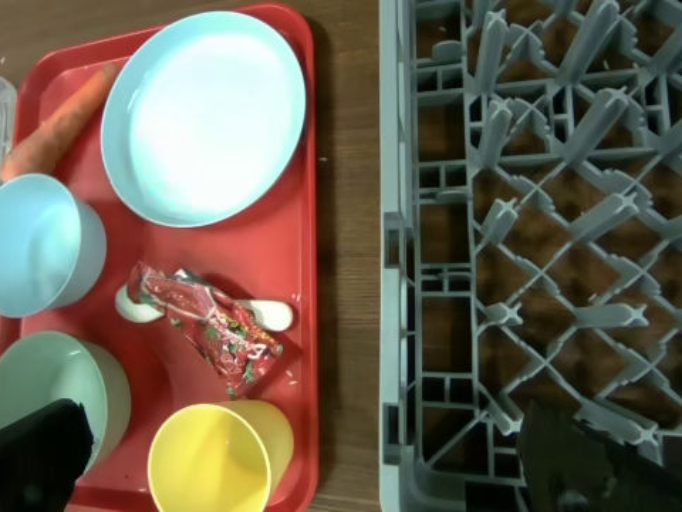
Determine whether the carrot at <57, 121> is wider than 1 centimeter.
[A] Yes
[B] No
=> [A]
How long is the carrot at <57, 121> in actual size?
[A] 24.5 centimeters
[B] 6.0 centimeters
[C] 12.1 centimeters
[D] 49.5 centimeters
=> [C]
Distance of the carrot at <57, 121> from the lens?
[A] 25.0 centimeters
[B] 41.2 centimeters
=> [B]
